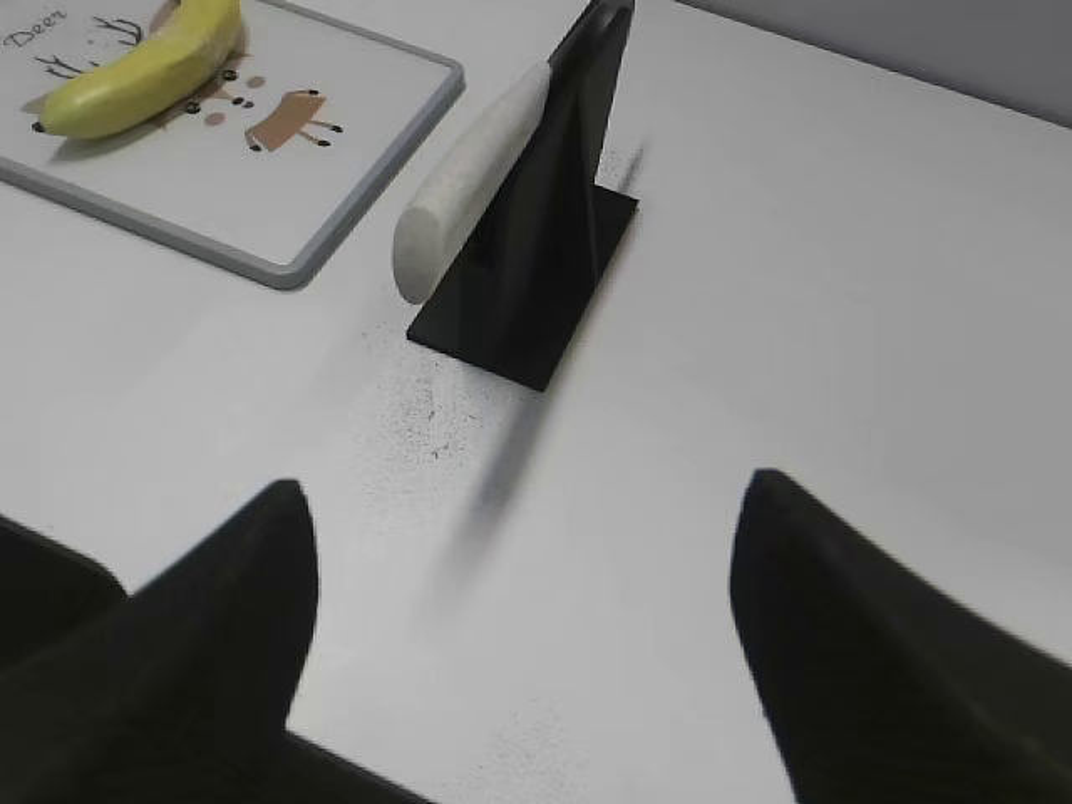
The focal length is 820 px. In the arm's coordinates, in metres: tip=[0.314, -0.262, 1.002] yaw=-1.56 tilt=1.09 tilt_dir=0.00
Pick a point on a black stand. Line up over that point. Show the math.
Black stand: pixel (505, 310)
Where the gripper would land: below the image
Gap right in the image: about -0.006 m
Gap up in the image: about 0.215 m
Image right, in the arm's axes = (cos(yaw), sin(yaw)) = (cos(-1.56), sin(-1.56)) = (0.011, -1.000)
Image up, in the arm's axes = (-sin(yaw), cos(yaw)) = (1.000, 0.011)
Move = gap right * image right + gap up * image up = -0.006 * (0.011, -1.000) + 0.215 * (1.000, 0.011) = (0.215, 0.008) m
Target = tip + move = (0.314, -0.262) + (0.215, 0.008) = (0.529, -0.254) m
Distance to move = sqrt(0.215^2 + 0.008^2) = 0.215 m
Lined up before the move (within 0.02 m)? 0.215 >= 0.02, so no
